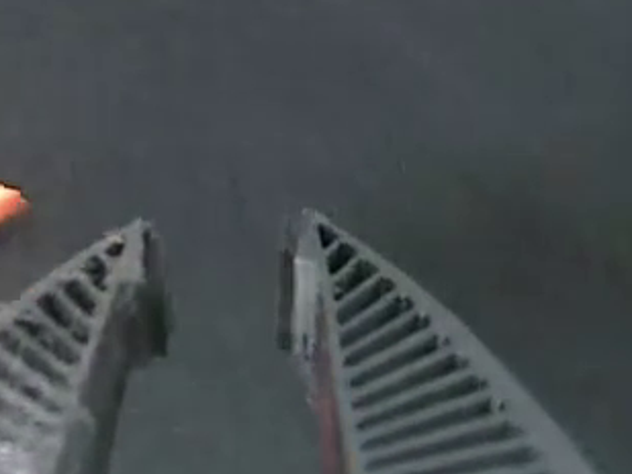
Input: What's the camera's distance to pixel 489,387? Answer in a sentence.
Output: The range from the camera to pixel 489,387 is 10.1cm.
Input: Who is nearer to the camera, pixel 95,205 or pixel 88,387? Answer in a sentence.
Output: Between pixel 95,205 and pixel 88,387, the one closer to the camera is pixel 88,387.
Input: Order pixel 271,389 and pixel 348,346 by distance to the camera: which is closest? Answer in a sentence.
Output: Between pixel 271,389 and pixel 348,346, the lens is nearest to pixel 348,346.
